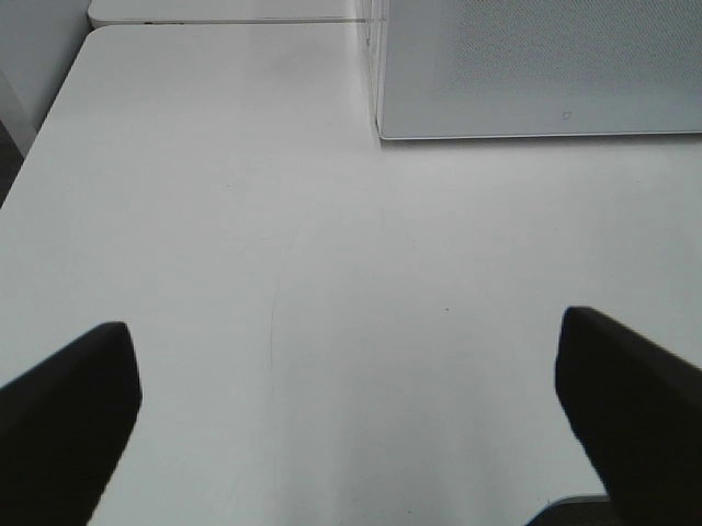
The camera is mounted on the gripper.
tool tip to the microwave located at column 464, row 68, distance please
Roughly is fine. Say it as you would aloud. four hundred one millimetres
